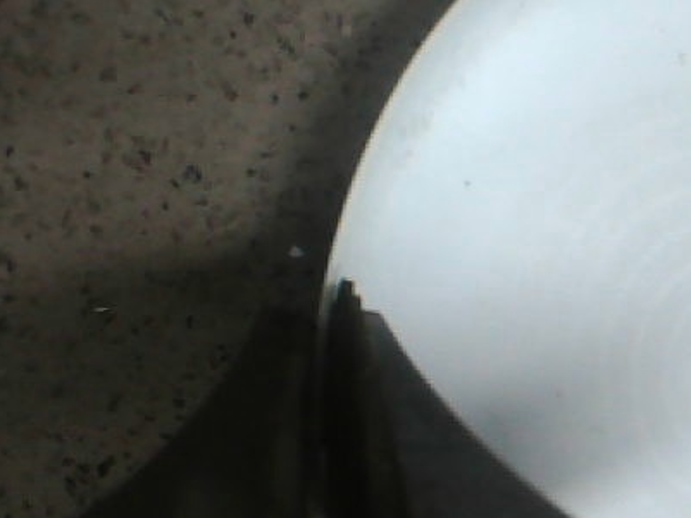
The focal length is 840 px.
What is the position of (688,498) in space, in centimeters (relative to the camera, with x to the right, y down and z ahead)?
(6.6, 4.6, 17.1)

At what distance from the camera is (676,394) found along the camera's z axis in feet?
0.555

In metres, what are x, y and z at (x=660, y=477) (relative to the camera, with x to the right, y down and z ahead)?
(0.060, 0.041, 0.168)

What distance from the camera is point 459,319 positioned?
0.498 ft

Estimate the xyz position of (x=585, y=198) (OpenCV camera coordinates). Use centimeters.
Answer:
(4.5, -1.2, 16.1)

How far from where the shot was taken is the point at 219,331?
13.7 cm

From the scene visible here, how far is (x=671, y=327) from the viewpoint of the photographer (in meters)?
0.168

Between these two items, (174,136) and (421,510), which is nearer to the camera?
(421,510)

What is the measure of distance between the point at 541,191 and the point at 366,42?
0.142 ft

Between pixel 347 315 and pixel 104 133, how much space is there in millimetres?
49

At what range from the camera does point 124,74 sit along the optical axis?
0.133 metres

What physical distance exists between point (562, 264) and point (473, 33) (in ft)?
0.151

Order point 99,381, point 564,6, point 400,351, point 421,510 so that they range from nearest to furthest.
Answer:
point 421,510 → point 400,351 → point 99,381 → point 564,6

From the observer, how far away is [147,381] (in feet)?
0.438

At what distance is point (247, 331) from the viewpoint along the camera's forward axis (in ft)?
0.456

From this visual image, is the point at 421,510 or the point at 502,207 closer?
the point at 421,510

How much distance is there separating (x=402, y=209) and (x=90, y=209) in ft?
0.172

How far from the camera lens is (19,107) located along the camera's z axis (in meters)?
0.128

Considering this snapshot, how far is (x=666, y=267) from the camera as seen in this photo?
0.551 ft

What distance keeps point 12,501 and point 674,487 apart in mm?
120

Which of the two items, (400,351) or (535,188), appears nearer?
(400,351)

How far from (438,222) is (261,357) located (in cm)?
5.4

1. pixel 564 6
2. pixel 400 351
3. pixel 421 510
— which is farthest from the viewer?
pixel 564 6
